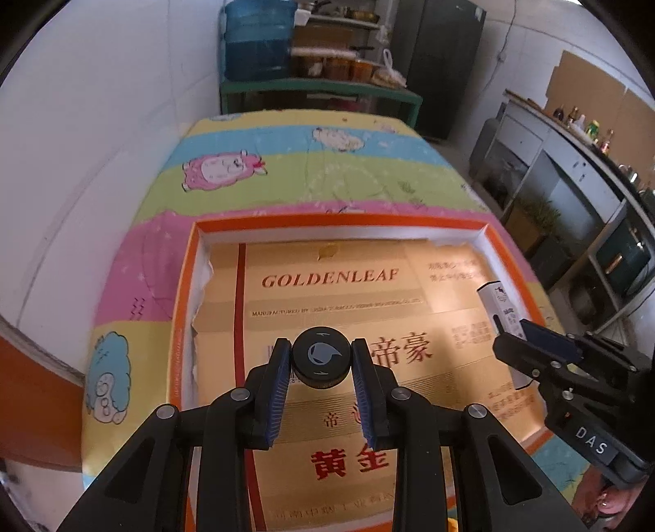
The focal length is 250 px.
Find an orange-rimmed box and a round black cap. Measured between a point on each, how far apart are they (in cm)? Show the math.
Orange-rimmed box: pixel (219, 244), depth: about 20.7 cm
Round black cap: pixel (321, 357), depth: about 11.5 cm
Difference across the image: about 11.2 cm
Depth difference = 20.7 - 11.5 = 9.2 cm
Distance = sqrt(difference across the image^2 + depth difference^2) = sqrt(11.2^2 + 9.2^2) = 14.5 cm
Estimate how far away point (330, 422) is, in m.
0.140
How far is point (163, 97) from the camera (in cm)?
27.0
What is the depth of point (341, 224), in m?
0.215
